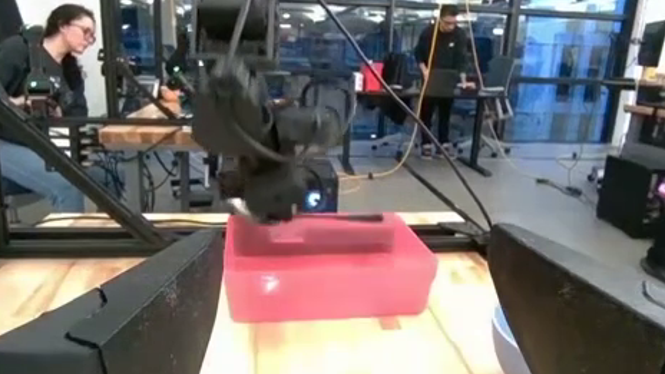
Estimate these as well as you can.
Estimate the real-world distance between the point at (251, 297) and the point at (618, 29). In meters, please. 5.79 m
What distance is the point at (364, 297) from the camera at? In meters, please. 0.55 m
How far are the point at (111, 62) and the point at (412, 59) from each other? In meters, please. 3.00 m
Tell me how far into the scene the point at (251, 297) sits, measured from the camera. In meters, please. 0.52 m
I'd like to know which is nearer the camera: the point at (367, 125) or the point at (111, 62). The point at (111, 62)
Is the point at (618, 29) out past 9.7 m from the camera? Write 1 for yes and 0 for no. 0
